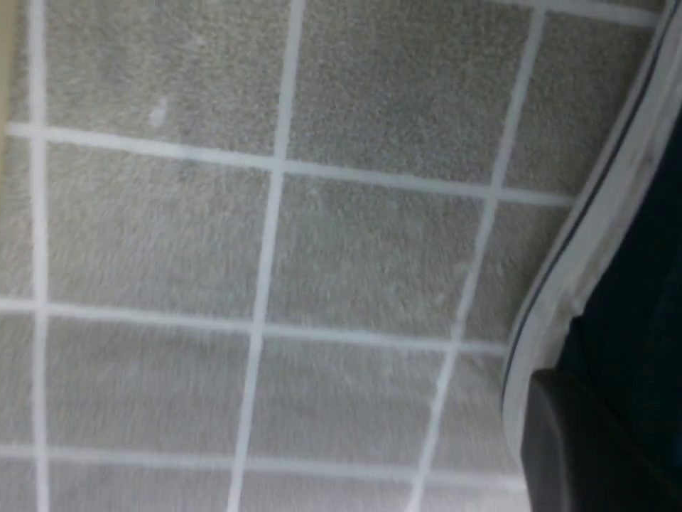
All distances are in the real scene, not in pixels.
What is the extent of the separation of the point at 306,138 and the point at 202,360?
0.061 meters

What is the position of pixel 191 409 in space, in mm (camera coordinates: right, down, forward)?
(-38, 39, 163)

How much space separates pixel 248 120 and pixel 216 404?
0.238 feet

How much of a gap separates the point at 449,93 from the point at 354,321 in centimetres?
5.8

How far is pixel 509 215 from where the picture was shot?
0.508ft

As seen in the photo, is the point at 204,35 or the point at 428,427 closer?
the point at 204,35

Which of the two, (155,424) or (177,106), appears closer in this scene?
(177,106)

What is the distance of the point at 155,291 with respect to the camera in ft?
0.493

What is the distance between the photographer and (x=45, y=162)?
13.6cm

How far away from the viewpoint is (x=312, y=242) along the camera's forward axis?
151mm

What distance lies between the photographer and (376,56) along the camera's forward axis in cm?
13.7

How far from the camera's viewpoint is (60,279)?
0.480 feet

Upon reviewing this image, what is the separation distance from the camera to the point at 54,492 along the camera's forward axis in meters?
0.166

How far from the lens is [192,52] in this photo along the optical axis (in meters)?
0.132

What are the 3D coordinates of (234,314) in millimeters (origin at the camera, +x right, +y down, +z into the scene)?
(-26, 14, 155)

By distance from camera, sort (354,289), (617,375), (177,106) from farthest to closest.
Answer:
1. (354,289)
2. (177,106)
3. (617,375)

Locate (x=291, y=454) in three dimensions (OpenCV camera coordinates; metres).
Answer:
(-0.013, 0.053, 0.171)

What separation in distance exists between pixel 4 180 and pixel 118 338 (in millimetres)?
44

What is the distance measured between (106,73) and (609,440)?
11.4cm

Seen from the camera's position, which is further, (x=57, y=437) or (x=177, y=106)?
(x=57, y=437)

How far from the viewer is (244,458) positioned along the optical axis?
17.0 cm

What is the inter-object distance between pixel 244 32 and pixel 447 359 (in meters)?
0.093

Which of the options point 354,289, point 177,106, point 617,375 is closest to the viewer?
point 617,375
